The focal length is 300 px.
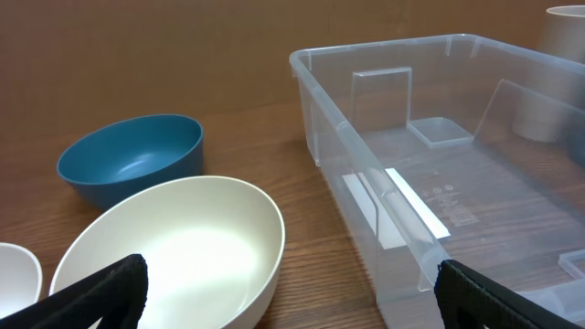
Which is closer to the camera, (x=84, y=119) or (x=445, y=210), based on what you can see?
(x=445, y=210)

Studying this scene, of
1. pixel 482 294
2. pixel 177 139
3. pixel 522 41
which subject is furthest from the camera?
pixel 522 41

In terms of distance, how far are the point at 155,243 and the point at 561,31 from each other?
1.723 ft

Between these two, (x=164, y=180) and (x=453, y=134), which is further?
(x=453, y=134)

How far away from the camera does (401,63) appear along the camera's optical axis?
1.401ft

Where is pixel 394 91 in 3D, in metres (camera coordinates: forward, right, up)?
(0.444, 0.150, 0.111)

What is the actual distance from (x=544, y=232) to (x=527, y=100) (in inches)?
6.35

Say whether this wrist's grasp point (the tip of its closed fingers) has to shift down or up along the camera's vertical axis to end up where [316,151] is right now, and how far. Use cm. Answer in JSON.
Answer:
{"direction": "up", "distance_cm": 5.3}

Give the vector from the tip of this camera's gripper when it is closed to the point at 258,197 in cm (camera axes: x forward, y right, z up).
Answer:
(17.9, -3.2, 0.4)

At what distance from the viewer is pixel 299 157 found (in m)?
0.436

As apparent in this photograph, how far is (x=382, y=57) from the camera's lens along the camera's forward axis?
41.8cm

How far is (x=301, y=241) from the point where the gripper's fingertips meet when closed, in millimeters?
215

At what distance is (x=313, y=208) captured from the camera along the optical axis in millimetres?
344

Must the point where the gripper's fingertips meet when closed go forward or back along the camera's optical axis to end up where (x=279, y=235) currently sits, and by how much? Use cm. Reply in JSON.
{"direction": "forward", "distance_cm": 14.7}

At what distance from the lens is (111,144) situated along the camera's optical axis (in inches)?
16.40

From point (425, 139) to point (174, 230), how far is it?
0.368m

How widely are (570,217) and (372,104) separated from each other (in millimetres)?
266

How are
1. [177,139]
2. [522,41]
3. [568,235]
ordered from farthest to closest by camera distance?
[522,41], [177,139], [568,235]

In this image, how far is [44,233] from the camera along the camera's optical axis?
338mm

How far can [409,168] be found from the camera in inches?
15.43

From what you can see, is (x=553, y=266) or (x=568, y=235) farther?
(x=568, y=235)

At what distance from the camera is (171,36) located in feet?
1.635

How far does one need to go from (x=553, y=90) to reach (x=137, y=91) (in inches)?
24.08

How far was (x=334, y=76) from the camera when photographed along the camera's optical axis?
1.370 feet

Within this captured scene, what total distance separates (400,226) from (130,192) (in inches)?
10.98

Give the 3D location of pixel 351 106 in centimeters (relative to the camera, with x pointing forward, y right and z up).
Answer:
(44.3, 8.5, 8.9)

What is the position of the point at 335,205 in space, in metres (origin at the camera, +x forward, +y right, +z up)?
(0.346, 0.047, -0.046)
